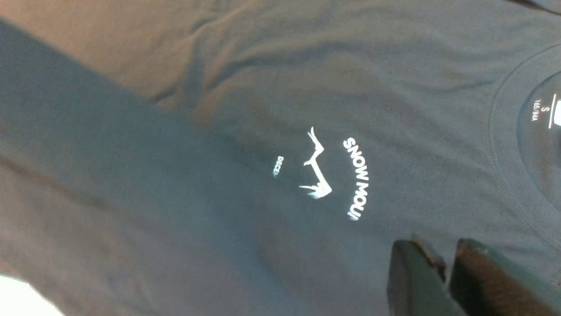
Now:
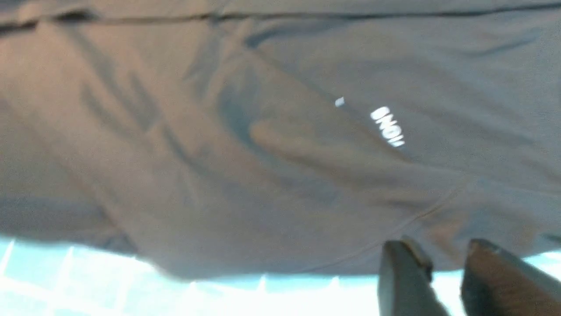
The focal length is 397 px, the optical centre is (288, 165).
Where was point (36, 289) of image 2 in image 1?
out of view
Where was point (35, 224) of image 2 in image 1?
out of view
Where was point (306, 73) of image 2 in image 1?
[280, 103]
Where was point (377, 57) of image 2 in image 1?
[348, 90]
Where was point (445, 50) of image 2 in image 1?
[411, 87]
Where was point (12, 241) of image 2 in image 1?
out of view
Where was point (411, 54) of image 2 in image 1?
[379, 89]
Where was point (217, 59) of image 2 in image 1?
[196, 85]
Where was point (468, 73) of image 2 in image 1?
[431, 108]
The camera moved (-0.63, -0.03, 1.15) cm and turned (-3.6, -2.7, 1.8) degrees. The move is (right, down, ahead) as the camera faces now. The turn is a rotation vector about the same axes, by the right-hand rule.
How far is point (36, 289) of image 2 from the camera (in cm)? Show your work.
Match in image 1: out of view, so can't triangulate
Depth by eye: about 28.1 cm
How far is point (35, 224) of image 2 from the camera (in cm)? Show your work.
Match in image 1: out of view, so can't triangulate
Depth by eye: about 29.3 cm
